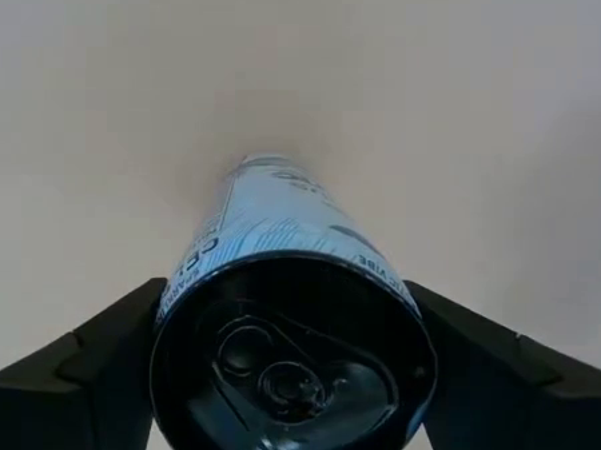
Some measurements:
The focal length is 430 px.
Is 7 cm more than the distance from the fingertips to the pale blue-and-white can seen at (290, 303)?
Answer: Yes.
